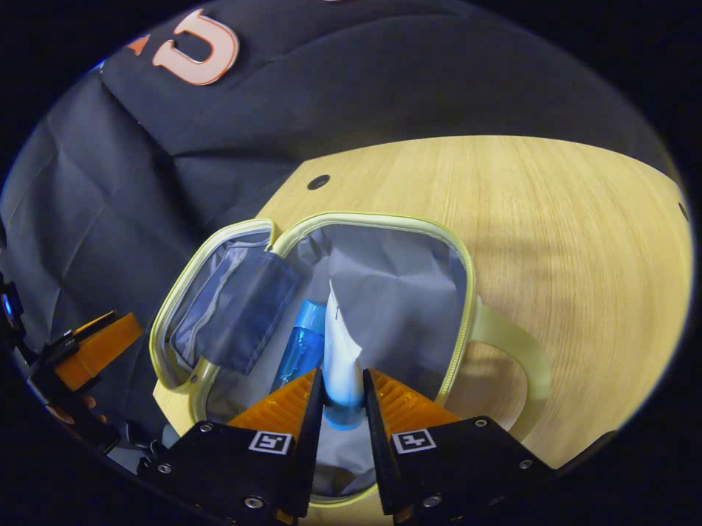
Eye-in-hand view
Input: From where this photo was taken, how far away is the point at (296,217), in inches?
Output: That's 16.8 inches.
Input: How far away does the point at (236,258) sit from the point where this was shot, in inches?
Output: About 14.2 inches.
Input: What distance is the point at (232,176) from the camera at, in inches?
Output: That's 25.0 inches.
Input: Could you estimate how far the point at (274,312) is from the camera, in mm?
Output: Roughly 252 millimeters from the viewpoint.
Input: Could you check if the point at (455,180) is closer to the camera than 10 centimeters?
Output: no
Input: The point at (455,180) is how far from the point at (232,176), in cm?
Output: They're about 64.3 centimeters apart.
